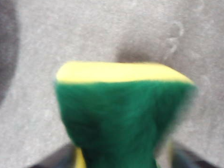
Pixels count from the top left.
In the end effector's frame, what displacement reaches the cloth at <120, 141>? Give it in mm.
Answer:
2 mm left, 5 mm up and 5 mm back, relative to the hand.
